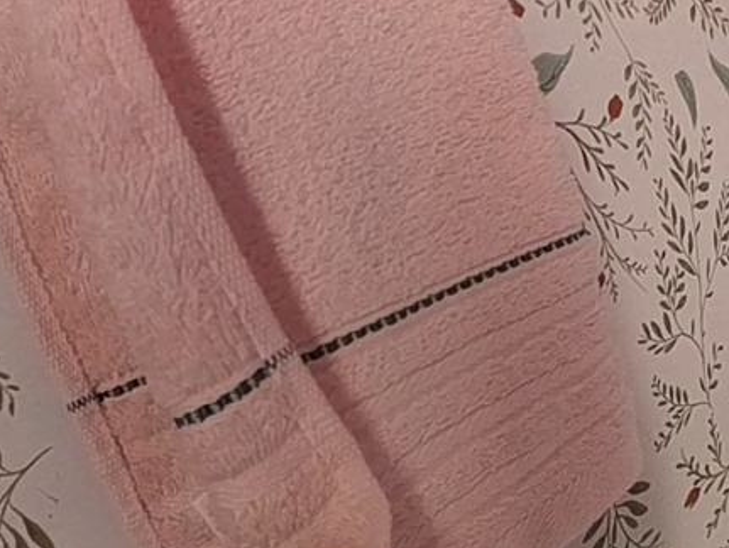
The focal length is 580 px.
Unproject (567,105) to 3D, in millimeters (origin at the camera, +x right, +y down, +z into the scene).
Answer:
(65, -54, 172)

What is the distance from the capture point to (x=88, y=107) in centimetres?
11.1

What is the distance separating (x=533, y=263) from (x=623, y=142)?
62 mm

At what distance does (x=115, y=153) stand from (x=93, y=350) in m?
0.04

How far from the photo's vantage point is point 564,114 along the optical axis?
171 millimetres

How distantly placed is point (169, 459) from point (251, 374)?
0.100ft

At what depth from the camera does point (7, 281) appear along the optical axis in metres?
0.11

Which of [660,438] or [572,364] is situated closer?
[572,364]

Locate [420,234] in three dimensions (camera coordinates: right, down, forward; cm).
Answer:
(1.4, -1.0, 14.6)

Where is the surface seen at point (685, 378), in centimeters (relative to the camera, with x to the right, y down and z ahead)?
(12.1, 3.8, 19.2)

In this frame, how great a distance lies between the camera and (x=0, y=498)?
0.11m

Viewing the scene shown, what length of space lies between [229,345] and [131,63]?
0.07m

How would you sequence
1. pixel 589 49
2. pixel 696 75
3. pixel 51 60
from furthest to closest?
pixel 696 75
pixel 589 49
pixel 51 60

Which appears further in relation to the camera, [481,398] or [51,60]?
[481,398]

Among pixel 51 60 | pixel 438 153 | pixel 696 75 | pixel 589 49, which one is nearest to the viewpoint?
pixel 51 60

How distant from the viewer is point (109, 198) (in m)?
0.11

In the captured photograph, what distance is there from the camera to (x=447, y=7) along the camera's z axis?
5.96 inches

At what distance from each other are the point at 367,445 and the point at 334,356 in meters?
0.02

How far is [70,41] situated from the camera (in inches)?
4.34

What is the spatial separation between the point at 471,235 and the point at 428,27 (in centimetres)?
5.9

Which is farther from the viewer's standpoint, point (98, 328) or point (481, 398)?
point (481, 398)

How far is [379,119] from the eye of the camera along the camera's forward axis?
0.469 ft

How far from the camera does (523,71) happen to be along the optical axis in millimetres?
160
